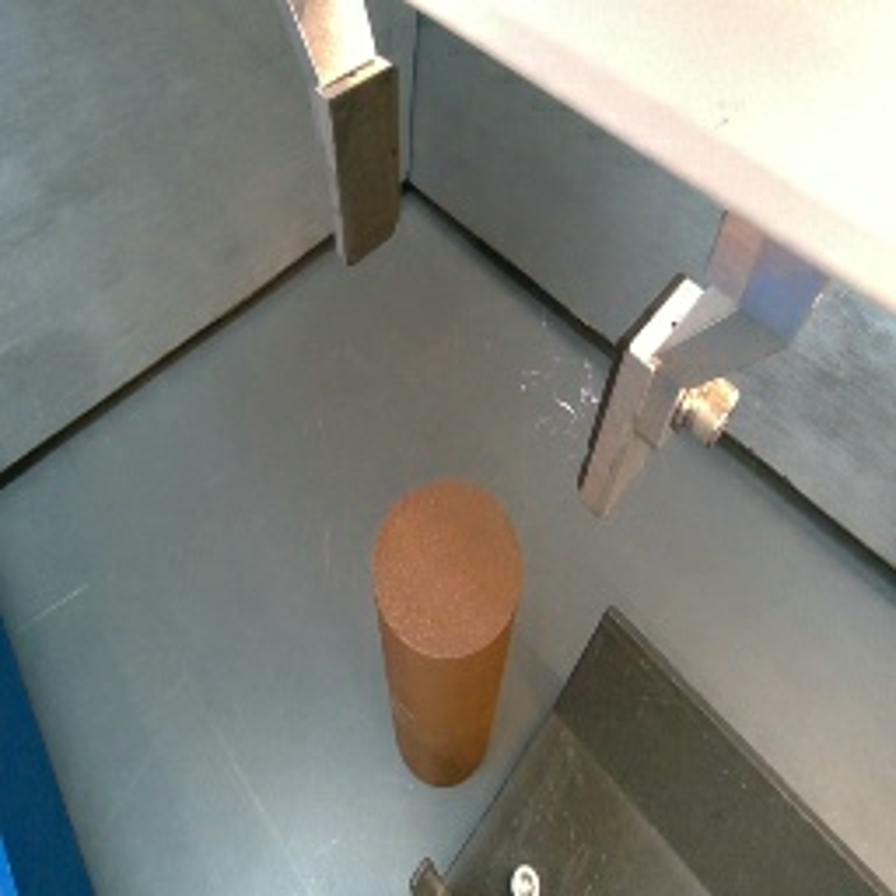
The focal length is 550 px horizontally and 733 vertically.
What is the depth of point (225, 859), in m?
0.202
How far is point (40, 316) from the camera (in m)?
0.279
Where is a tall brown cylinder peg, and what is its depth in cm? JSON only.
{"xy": [446, 558], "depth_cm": 14.7}
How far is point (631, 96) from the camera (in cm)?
7.0
